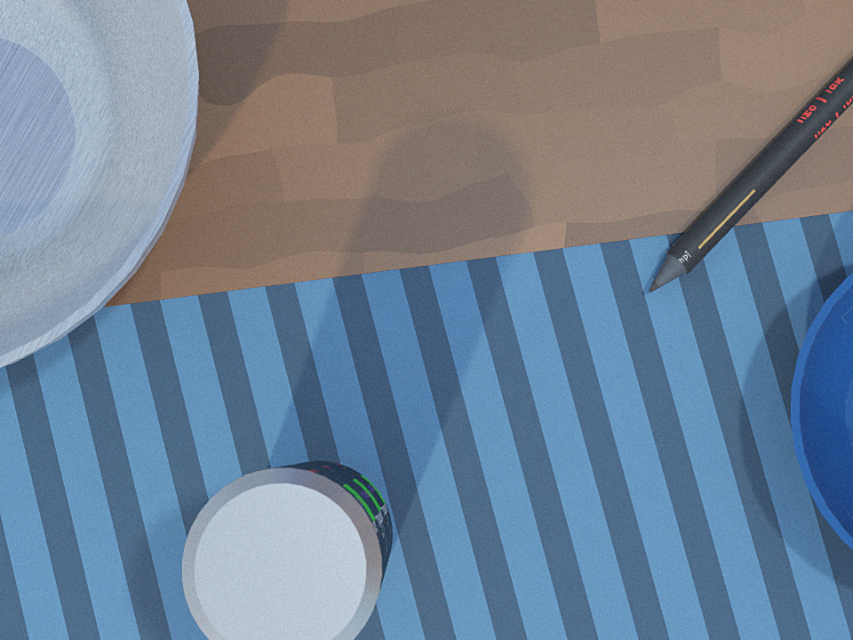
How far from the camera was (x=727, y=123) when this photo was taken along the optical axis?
1.608ft

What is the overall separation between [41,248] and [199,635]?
151mm

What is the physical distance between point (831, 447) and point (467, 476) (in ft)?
0.429

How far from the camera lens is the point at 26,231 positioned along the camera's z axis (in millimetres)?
481

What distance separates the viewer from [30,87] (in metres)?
0.486

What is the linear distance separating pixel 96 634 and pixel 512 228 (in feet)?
0.692

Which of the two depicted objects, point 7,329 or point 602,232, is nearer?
point 7,329

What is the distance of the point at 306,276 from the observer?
0.484m

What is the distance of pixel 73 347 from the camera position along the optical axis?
482mm

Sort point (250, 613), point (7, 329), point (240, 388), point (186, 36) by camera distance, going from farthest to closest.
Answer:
point (240, 388), point (7, 329), point (186, 36), point (250, 613)

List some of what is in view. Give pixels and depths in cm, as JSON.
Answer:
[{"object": "can", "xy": [288, 555], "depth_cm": 34.3}]

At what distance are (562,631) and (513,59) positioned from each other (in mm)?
212

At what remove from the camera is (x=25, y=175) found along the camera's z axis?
0.483 meters

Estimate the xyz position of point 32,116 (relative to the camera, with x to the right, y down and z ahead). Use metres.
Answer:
(-0.146, -0.075, 0.485)

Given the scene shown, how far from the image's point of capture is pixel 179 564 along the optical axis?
475 mm

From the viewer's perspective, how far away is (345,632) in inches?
13.48

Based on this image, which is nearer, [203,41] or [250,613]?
[250,613]

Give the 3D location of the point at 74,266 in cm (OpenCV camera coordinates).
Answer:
(-12.5, -1.9, 46.6)
